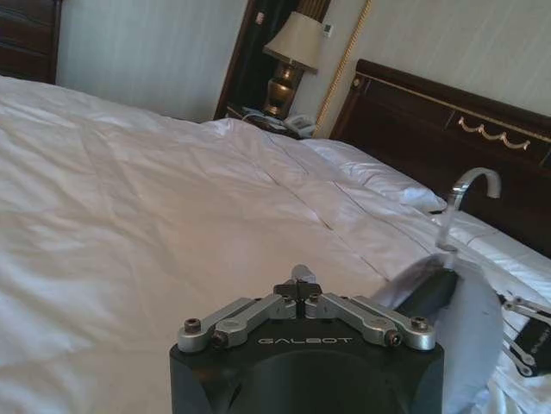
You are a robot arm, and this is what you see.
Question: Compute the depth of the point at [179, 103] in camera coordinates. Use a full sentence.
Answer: The point at [179, 103] lies at roughly 3.62 m from the camera.

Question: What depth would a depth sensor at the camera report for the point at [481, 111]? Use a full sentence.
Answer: The camera sees the point at [481, 111] at a depth of 1.70 m.

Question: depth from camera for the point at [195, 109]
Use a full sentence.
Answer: From the lens, the point at [195, 109] is about 3.74 m away.

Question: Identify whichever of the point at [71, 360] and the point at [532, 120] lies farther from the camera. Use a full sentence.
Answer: Of the point at [71, 360] and the point at [532, 120], the one with the larger depth is the point at [532, 120].

